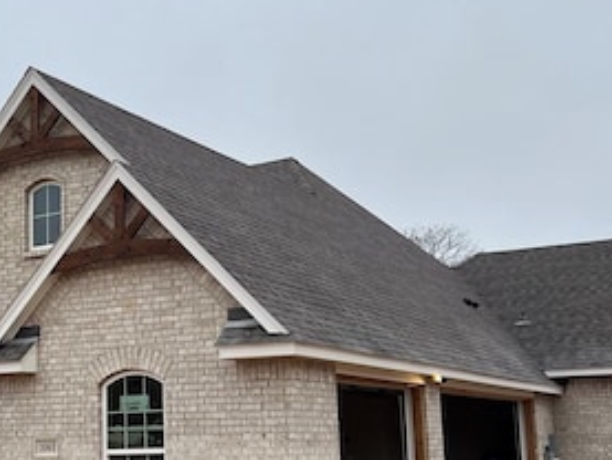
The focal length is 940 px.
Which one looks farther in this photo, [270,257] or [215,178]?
[215,178]

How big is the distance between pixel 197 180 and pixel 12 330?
375 cm

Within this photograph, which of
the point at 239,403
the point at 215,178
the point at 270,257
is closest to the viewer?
the point at 239,403

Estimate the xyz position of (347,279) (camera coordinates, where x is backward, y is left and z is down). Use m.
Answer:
(-15.03, -0.63, 0.79)

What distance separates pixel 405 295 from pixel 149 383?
6.73 meters

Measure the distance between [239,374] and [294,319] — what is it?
36.2 inches

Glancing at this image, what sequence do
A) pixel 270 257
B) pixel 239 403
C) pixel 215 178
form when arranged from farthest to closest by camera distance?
pixel 215 178 → pixel 270 257 → pixel 239 403

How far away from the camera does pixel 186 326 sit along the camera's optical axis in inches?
455

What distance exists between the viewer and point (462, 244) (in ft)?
188

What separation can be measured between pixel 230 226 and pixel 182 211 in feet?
3.63

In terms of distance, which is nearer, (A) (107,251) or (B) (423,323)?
(A) (107,251)

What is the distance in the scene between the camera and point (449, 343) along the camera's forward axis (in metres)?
16.4

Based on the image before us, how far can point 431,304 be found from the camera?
18.6 m

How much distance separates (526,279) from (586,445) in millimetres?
5476

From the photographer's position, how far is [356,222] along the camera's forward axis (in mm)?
21190

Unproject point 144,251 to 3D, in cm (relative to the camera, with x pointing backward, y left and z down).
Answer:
(-1187, 205, 27)

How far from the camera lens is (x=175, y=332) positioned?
1160 cm

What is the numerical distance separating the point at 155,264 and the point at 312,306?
2070 mm

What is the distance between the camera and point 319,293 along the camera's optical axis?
13.0 meters

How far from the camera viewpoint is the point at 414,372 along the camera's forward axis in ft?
43.8

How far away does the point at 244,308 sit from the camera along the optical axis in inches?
432

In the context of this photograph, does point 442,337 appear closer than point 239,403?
No

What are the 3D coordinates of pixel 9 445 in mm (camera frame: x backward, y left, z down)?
(-12442, 4047, 2972)
